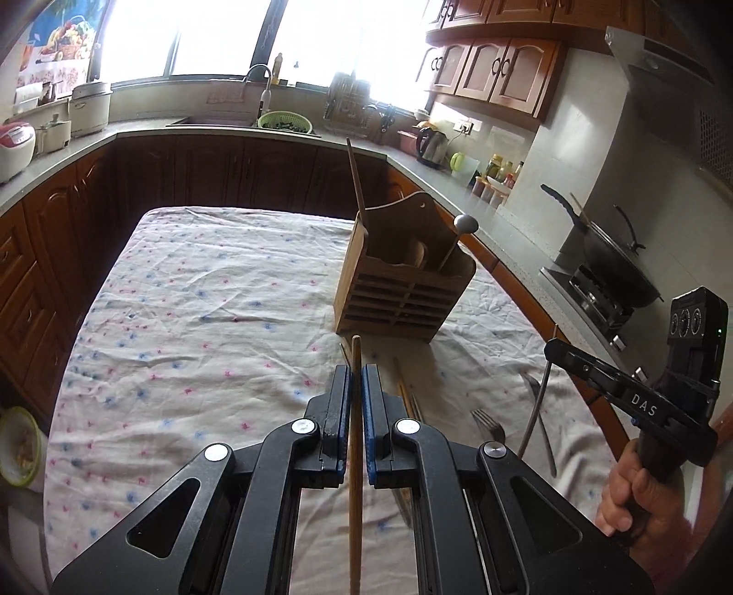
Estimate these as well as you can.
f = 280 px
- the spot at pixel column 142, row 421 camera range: 0.193 metres
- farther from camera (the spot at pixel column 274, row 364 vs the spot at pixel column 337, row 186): The spot at pixel column 337, row 186
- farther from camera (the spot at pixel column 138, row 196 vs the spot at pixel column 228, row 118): The spot at pixel column 228, row 118
